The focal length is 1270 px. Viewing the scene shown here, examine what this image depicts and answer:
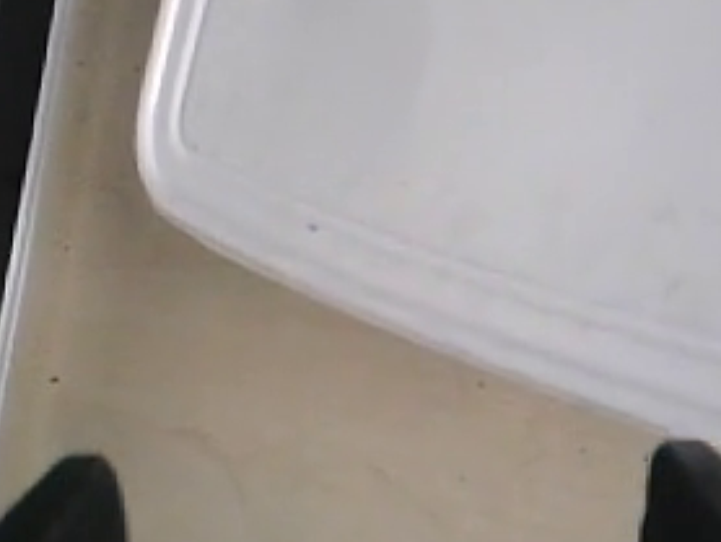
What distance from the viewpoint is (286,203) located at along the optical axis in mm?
259

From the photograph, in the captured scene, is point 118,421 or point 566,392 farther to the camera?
point 118,421

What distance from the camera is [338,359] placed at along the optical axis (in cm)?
32.6

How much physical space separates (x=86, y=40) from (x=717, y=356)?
0.959 feet

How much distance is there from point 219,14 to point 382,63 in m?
0.058

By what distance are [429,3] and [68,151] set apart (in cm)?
21.4

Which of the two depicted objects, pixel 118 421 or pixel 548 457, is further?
pixel 118 421

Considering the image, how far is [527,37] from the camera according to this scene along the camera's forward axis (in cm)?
22.1

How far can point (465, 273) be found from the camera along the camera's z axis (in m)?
0.221

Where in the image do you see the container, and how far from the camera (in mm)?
(610, 24), 210 mm

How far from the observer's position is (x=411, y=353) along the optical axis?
309 mm

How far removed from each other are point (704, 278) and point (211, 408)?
0.199 metres

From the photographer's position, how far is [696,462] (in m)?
0.109

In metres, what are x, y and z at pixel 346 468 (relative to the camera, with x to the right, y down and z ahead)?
(-0.003, 0.049, 0.319)

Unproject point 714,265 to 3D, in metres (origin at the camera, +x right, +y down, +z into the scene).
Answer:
(0.052, -0.001, 0.187)

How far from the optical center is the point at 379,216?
239 millimetres

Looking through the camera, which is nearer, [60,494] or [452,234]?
[60,494]

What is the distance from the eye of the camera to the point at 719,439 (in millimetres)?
179
